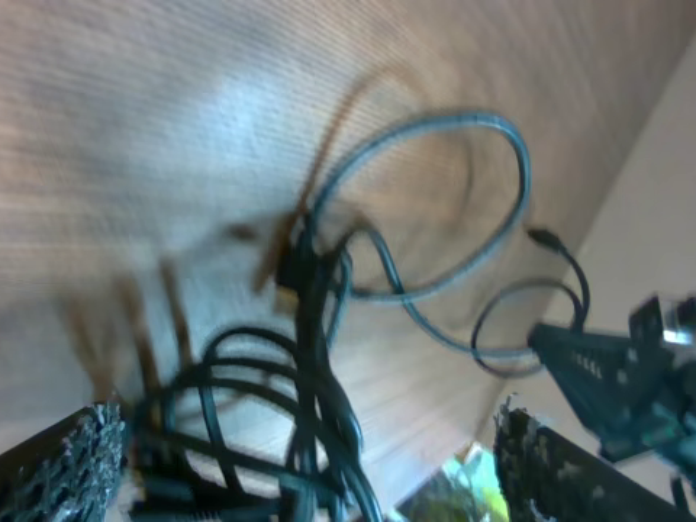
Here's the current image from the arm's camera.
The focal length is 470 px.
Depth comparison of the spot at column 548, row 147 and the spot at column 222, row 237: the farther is the spot at column 548, row 147.
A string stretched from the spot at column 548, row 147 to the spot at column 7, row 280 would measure 40.4 cm.
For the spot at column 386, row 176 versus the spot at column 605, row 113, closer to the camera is the spot at column 386, row 176.
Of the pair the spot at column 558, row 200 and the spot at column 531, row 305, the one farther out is the spot at column 531, row 305.
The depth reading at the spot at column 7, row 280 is 12.0 cm.
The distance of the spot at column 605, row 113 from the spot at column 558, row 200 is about 9.8 cm.
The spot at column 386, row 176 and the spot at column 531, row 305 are 49.4 cm apart.
